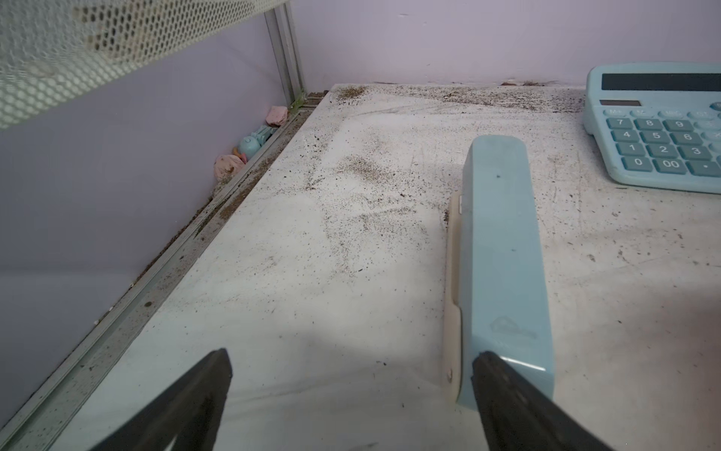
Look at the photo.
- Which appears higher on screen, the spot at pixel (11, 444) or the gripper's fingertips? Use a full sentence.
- In the frame, the gripper's fingertips appear higher than the spot at pixel (11, 444).
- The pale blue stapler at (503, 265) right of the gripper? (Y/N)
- Y.
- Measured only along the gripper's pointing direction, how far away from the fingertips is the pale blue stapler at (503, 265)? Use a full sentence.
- For the fingertips to be even with the pale blue stapler at (503, 265), the arm must advance 3.6 cm.
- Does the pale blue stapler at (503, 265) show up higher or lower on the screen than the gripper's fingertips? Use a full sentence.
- The pale blue stapler at (503, 265) is higher in the 2D image.
